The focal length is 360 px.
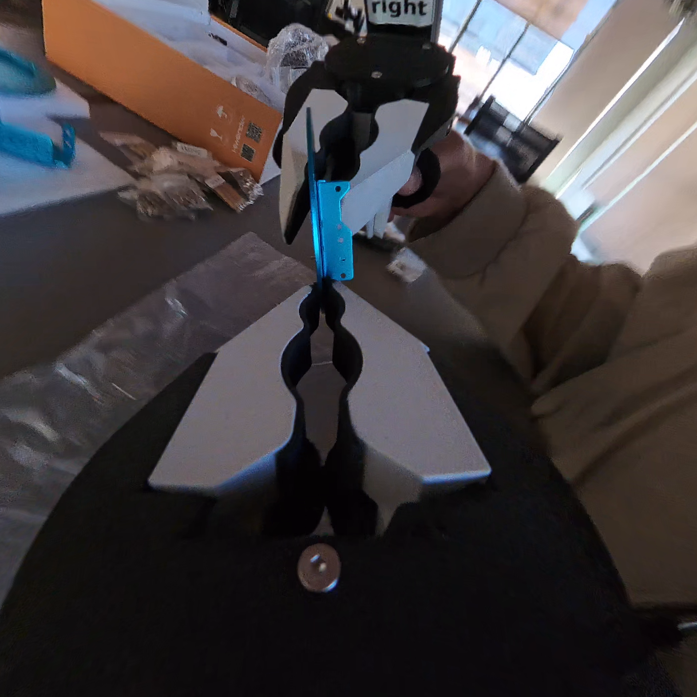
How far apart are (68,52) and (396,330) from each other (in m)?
0.53

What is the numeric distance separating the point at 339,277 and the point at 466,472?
0.09 m

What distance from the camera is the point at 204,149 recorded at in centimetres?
39.5

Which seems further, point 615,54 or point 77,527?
point 615,54

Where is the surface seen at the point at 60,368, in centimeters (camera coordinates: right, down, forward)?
(-14.0, 0.9, 16.7)

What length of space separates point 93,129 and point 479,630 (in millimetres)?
468

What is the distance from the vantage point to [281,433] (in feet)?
0.24

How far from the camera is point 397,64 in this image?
0.19 metres

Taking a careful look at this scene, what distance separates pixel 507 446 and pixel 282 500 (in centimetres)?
15.0

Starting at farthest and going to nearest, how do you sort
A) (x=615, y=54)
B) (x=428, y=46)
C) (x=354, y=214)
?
(x=615, y=54)
(x=428, y=46)
(x=354, y=214)

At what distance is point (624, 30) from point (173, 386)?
691.8 cm

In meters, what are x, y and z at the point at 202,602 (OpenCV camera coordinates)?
(-0.019, 0.032, 0.048)

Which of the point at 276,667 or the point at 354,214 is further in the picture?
the point at 354,214

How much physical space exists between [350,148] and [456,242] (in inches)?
5.47

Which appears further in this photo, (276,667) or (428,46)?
(428,46)

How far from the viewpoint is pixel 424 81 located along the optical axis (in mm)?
186

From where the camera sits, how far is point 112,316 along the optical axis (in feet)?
0.70

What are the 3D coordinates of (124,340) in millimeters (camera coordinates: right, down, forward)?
(-134, -6, 206)

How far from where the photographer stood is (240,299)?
0.918ft

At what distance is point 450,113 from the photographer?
0.18 meters

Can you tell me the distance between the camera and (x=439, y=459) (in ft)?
0.24

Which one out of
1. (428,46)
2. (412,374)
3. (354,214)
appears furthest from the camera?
(428,46)

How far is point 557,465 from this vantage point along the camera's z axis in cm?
32.6
